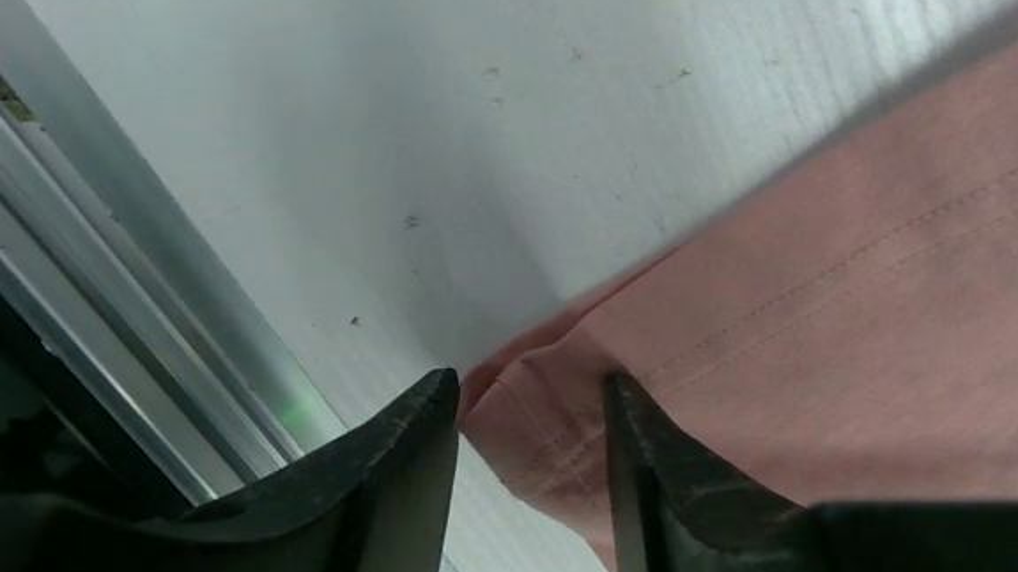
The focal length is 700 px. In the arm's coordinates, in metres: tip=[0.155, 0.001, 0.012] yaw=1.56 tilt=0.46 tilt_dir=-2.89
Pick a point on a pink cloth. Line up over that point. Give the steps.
Pink cloth: pixel (903, 326)
Where the gripper would land: (528, 383)
Error right in the image ≈ 0.074 m
Error up in the image ≈ 0.019 m
Image right, in the arm's axes = (cos(yaw), sin(yaw)) = (cos(1.56), sin(1.56)) = (0.011, 1.000)
Image up, in the arm's axes = (-sin(yaw), cos(yaw)) = (-1.000, 0.011)
Move = error right · image right + error up · image up = 0.074 · (0.011, 1.000) + 0.019 · (-1.000, 0.011) = (-0.018, 0.074) m
Goal = tip + move = (0.155, 0.001) + (-0.018, 0.074) = (0.137, 0.075) m
Distance to move = √((-0.018)² + 0.074²) = 0.076 m
Lined up before the move (within 0.02 m)? 0.076 ≥ 0.02, so no
